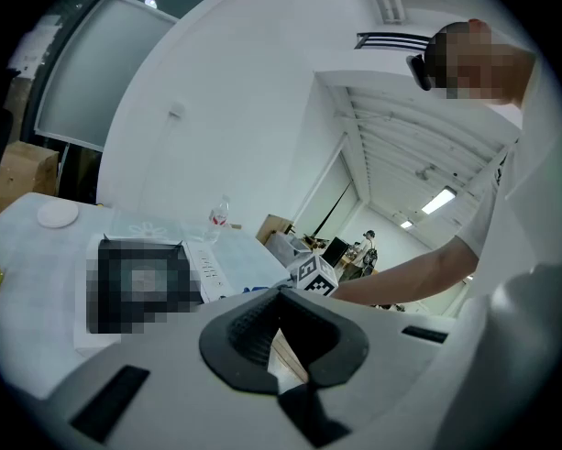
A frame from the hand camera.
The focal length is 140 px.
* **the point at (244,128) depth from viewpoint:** 98.8 centimetres.
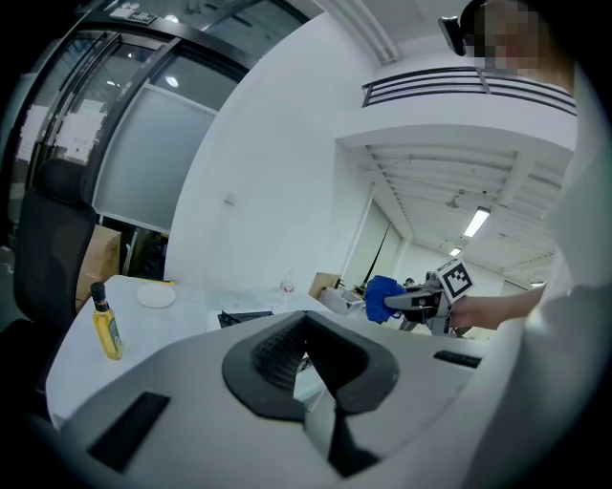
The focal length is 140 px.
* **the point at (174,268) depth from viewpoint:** 91.0 centimetres.
